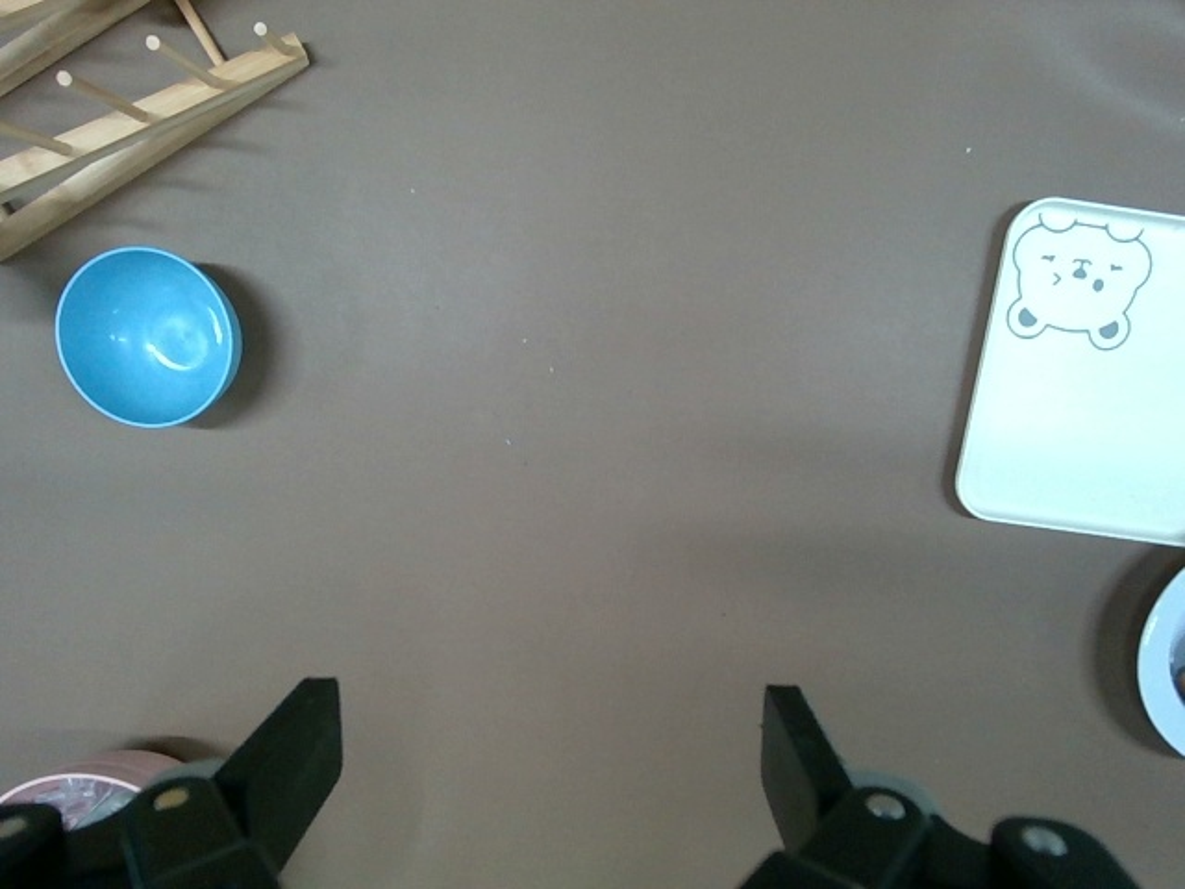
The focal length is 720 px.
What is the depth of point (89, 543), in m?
0.61
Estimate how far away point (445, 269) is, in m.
0.59
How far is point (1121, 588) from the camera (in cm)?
62.5
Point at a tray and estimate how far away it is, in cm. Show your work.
Pixel: (1076, 421)
Endpoints: (1067, 530), (1110, 205)
Size in pixels = √((1110 - 1067)² + (530 - 205)²) = 328 px
True size ≈ 27.1 cm
Distance = focal length · true size / size in pixels = 720 · 27.1 / 328 = 59.5 cm
